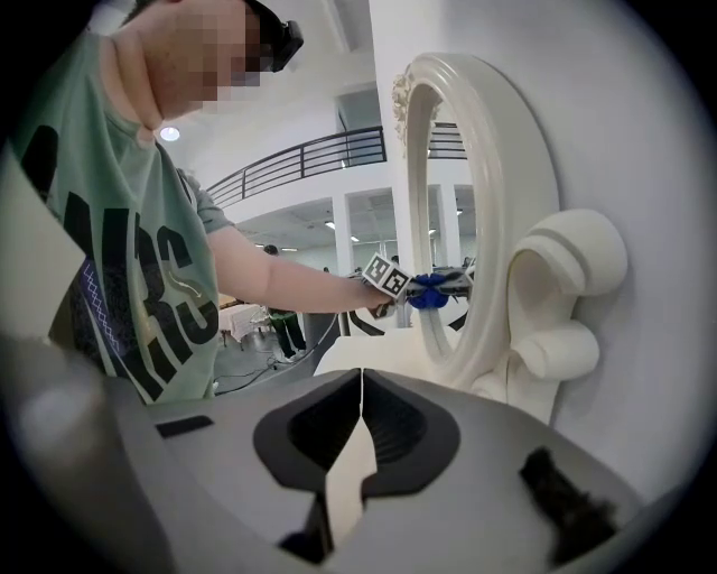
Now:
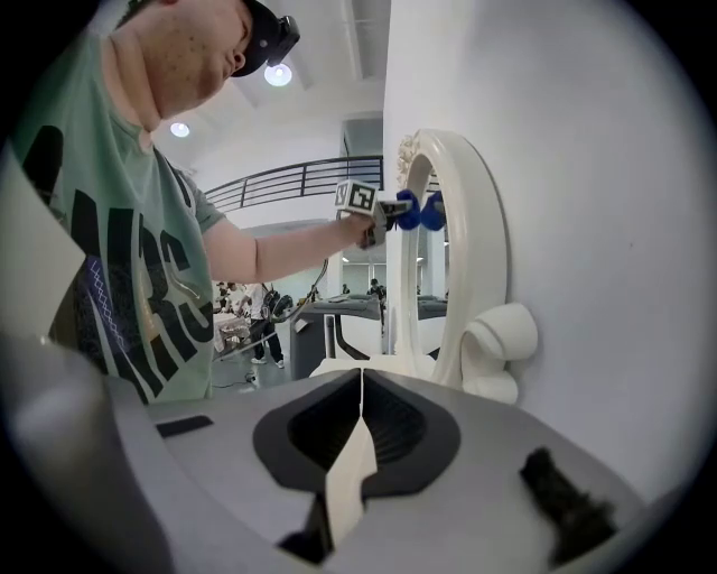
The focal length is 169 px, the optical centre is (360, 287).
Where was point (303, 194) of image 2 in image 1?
[303, 176]
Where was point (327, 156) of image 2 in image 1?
[324, 134]
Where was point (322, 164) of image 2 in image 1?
[319, 142]
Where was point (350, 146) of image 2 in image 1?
[346, 122]
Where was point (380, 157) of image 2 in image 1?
[379, 127]
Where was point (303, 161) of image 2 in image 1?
[299, 143]
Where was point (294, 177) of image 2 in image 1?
[292, 160]
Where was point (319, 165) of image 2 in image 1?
[317, 144]
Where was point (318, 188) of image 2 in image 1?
[318, 168]
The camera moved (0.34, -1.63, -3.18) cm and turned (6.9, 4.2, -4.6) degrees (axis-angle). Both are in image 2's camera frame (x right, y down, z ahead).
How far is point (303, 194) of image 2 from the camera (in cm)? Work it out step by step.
Same point in image 1: (303, 176)
Lens distortion: too large to triangulate
Estimated depth: about 266.6 cm
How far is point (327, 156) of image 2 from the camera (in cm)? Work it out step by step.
Same point in image 1: (324, 134)
Lens distortion: too large to triangulate
Estimated depth: about 263.3 cm
